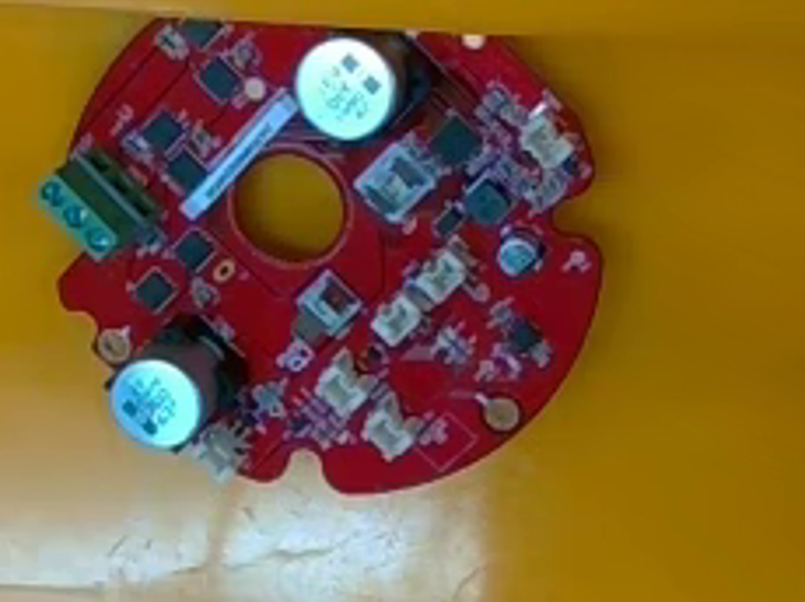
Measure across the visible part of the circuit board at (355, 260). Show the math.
True size ≈ 8.6 cm
Opposite edges: (78, 243), (599, 275)
Size in the image = √((599 - 78)² + (275 - 243)²) = 522 px
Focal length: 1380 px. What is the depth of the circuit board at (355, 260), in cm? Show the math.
Depth = focal length · true size / size in the image = 1380 · 8.6 / 522 = 22.7 cm
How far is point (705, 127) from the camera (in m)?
0.232
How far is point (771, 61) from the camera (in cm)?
22.8
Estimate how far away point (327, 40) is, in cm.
20.5
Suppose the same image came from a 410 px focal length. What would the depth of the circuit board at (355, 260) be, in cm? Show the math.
Depth = focal length · true size / size in the image = 410 · 8.6 / 522 = 6.8 cm
